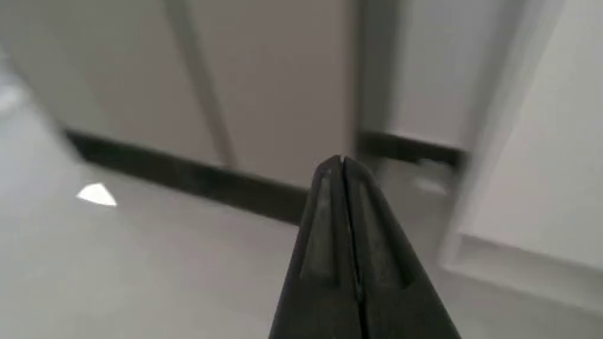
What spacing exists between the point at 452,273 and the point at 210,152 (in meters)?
0.50

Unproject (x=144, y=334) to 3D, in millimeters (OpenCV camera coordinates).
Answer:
(-296, 312, 717)

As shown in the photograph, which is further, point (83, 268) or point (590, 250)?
point (83, 268)

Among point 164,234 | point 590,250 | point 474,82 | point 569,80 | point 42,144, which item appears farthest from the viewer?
point 42,144

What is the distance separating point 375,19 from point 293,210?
0.46 metres

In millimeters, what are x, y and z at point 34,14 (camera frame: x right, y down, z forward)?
(-402, -233, 596)

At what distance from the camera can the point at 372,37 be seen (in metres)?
0.50

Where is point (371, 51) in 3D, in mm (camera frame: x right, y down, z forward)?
(92, -155, 510)

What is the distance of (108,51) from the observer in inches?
23.28

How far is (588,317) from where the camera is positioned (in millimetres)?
629

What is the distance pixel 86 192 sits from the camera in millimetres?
974

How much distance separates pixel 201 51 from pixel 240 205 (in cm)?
43.2

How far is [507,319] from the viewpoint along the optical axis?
2.130 ft

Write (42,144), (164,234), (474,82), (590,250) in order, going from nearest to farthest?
(590,250) → (474,82) → (164,234) → (42,144)

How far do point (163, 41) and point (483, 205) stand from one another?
49.7 cm

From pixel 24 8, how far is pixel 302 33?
1.476 ft

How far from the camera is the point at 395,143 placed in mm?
873

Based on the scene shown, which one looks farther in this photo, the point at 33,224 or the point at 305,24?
the point at 33,224

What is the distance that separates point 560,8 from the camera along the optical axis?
0.33 m

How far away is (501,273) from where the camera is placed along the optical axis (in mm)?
685

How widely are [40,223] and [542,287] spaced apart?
3.560 feet

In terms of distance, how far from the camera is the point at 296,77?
1.618 ft

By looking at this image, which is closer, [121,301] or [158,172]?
[121,301]
